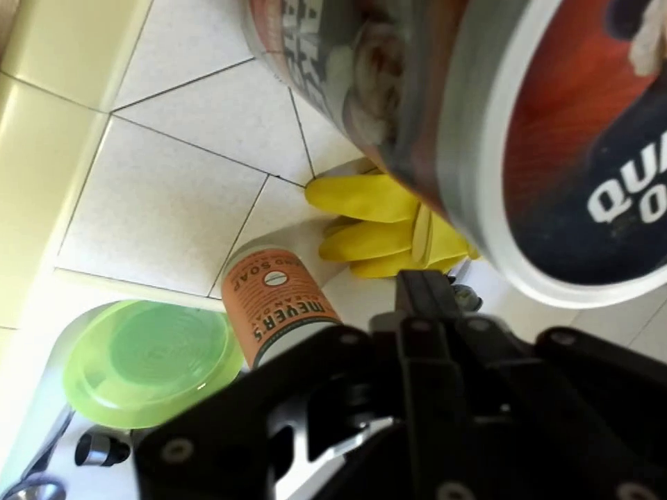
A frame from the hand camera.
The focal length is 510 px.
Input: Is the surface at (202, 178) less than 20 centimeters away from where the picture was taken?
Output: No.
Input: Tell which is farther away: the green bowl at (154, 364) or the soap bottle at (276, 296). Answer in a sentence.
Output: Between the green bowl at (154, 364) and the soap bottle at (276, 296), the more distant from the lens is the green bowl.
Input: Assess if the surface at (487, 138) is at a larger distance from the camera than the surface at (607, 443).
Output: Yes.
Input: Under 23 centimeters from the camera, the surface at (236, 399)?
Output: Yes.
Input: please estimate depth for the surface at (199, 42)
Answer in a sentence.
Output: In camera coordinates, the surface at (199, 42) has a depth of 29.2 centimeters.
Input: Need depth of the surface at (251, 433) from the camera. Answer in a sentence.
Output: In this image, the depth of the surface at (251, 433) is roughly 8.9 centimeters.
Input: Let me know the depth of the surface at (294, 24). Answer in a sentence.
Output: The depth of the surface at (294, 24) is 21.6 centimeters.
